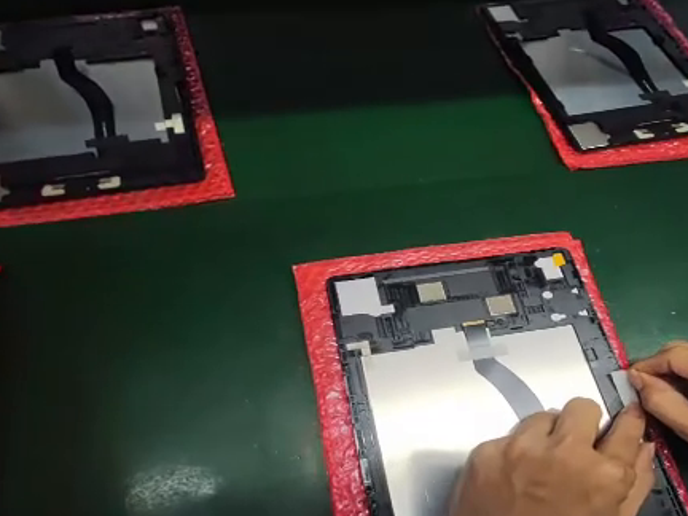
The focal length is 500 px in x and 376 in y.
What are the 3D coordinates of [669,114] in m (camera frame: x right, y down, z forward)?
(0.280, -0.163, 0.406)

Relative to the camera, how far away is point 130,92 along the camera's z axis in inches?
19.41

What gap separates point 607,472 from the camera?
0.585 ft

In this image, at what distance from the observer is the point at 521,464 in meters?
0.20

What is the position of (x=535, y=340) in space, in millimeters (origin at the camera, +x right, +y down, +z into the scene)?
(117, 68, 282)

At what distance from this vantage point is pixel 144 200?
426 millimetres

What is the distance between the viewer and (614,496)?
177mm

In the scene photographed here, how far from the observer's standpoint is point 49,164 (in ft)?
1.48

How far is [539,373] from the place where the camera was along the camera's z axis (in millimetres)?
271

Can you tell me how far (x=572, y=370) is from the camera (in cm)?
26.8

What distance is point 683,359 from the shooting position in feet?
0.70
